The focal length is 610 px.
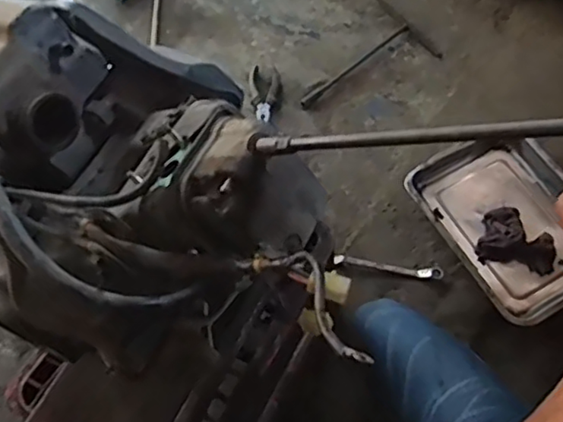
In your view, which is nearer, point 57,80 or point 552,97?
point 57,80

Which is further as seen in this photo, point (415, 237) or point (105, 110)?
point (415, 237)

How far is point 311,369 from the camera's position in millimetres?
984

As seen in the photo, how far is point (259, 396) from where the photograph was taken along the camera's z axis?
2.484ft

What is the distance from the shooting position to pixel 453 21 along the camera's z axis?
134.3 cm

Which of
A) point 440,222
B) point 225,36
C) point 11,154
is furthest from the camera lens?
point 225,36

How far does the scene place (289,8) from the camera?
4.562 feet

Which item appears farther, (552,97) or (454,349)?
(552,97)

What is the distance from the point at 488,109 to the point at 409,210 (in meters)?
0.32

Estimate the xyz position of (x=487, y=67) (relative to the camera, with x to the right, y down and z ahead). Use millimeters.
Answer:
(440, -308, 1279)

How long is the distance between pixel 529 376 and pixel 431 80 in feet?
2.24

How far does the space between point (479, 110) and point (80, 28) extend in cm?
88.8

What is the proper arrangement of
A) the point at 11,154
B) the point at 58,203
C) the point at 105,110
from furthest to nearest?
the point at 105,110
the point at 11,154
the point at 58,203

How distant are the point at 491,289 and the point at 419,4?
0.69 m

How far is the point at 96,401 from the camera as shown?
0.72 metres

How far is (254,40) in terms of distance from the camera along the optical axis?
1.35 metres

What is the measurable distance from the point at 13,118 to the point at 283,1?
95.9 centimetres

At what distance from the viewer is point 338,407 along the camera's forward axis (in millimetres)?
966

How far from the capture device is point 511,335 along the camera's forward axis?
93.9 centimetres

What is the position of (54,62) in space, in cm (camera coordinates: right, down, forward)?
(-21.4, -14.0, 59.4)

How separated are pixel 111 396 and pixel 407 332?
0.41m

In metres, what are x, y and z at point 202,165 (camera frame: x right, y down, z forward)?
(-0.065, -0.037, 0.505)

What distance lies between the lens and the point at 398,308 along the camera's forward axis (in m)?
0.94
